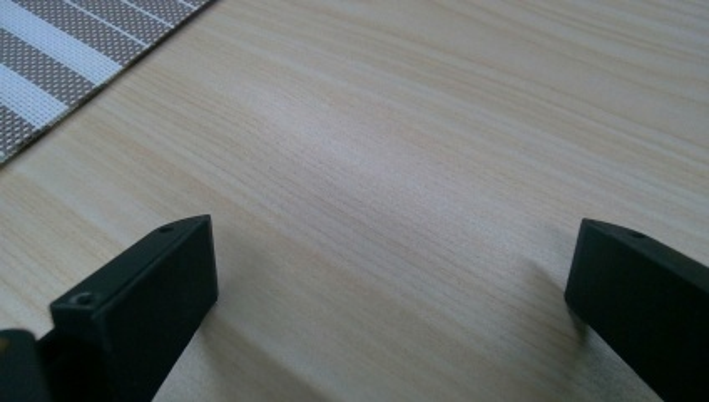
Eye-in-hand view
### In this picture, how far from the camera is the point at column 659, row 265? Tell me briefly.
About 2.4 inches.

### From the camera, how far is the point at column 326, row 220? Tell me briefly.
4.2 inches.

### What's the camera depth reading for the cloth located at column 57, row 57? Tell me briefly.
Estimated at 5.2 inches.

